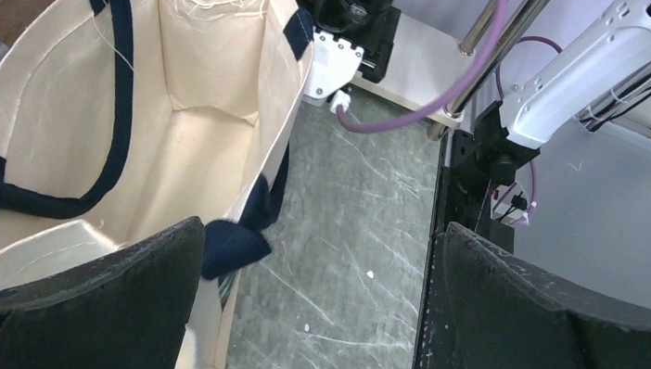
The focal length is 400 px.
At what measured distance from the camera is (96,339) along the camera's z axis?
84 mm

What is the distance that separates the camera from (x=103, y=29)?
327 millimetres

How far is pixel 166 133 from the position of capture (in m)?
0.531

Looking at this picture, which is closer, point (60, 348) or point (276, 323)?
point (60, 348)

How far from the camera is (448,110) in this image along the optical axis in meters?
0.601

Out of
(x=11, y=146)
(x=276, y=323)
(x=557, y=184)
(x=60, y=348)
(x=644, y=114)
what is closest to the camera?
(x=60, y=348)

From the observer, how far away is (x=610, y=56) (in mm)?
380

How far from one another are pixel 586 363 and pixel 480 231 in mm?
551

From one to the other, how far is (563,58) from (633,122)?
0.564m

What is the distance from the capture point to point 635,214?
686 mm

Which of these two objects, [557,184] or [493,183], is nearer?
[493,183]

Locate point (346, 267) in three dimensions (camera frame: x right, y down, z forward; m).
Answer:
(0.027, 0.106, 0.514)

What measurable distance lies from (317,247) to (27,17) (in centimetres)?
52.5

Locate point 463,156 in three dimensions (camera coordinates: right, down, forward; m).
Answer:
(0.220, -0.045, 0.631)

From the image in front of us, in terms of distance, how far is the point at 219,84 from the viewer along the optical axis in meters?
0.473

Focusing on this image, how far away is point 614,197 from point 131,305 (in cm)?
82.4

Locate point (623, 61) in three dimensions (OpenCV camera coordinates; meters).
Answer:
(0.294, -0.121, 0.379)

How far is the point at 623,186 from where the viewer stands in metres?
0.714

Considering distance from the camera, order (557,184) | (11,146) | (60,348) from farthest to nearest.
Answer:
(557,184)
(11,146)
(60,348)

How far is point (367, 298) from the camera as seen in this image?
0.501 m

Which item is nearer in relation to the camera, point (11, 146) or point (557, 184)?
point (11, 146)

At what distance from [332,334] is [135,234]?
0.257 metres

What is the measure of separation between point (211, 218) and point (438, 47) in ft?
1.540
